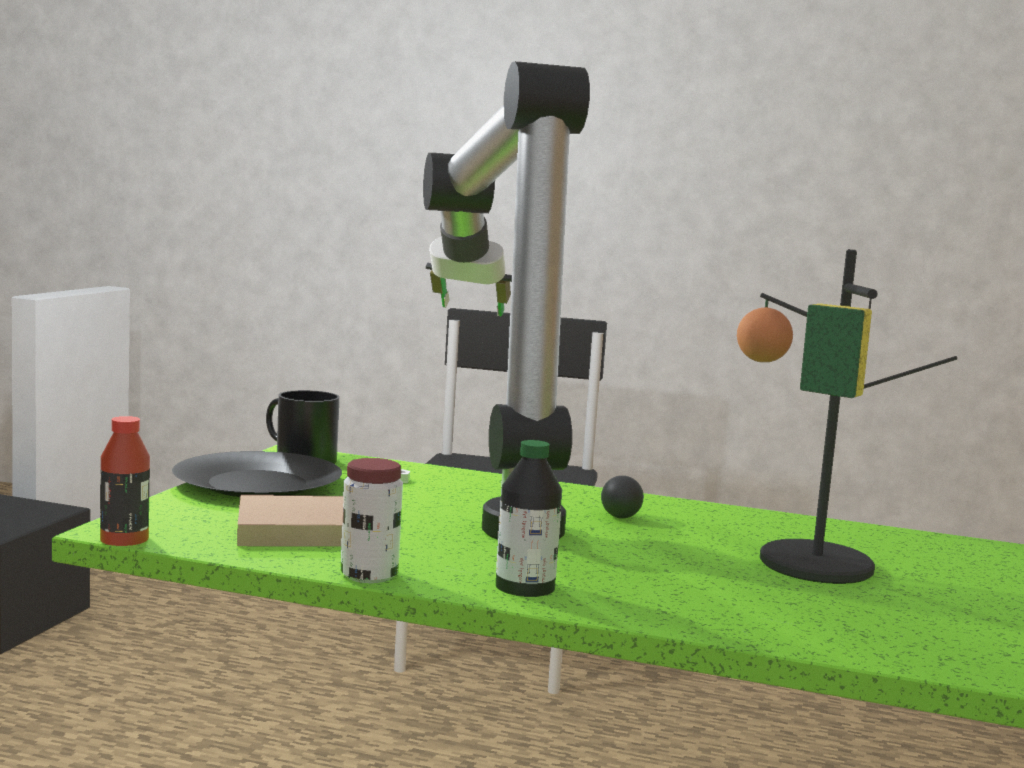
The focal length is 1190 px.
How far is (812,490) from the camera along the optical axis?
3778 mm

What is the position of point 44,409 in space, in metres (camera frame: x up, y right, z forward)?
(-0.068, -1.250, 3.179)

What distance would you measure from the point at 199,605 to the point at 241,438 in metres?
0.971

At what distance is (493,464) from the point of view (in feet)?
4.784

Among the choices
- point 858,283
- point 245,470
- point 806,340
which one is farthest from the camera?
point 858,283

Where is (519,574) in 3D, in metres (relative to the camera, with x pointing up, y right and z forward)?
(-0.200, 0.008, 1.249)

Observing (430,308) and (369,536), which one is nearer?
(369,536)

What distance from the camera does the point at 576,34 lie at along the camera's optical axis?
12.119 ft

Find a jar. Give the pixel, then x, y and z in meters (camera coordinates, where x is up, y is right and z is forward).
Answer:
(371, 520), at (-0.143, -0.147, 1.244)

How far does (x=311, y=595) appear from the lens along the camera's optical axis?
1.264 meters

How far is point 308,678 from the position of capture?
9.236 feet

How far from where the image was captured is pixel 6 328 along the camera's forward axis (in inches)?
165.54

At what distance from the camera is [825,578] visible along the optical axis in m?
1.359

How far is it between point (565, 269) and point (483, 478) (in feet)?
7.042

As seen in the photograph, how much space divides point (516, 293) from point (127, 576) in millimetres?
2373

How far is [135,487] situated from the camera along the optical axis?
4.347ft

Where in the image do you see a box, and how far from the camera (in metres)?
[290,521], 1.374 metres

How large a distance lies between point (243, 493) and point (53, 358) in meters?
1.889

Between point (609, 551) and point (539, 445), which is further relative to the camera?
point (609, 551)
